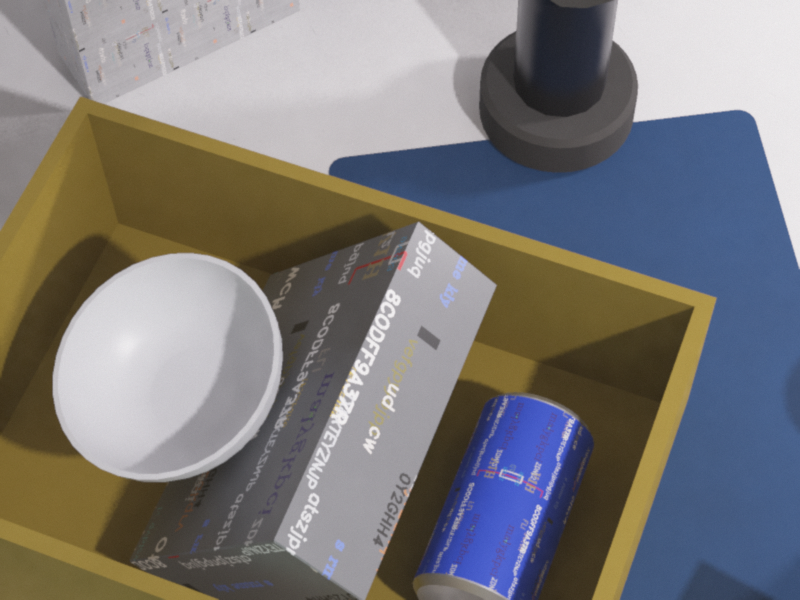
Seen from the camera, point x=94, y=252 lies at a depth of 108.5 cm.
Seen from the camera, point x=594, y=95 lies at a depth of 110.0 cm.
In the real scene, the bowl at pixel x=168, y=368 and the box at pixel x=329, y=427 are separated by 13.9 cm, point to point.
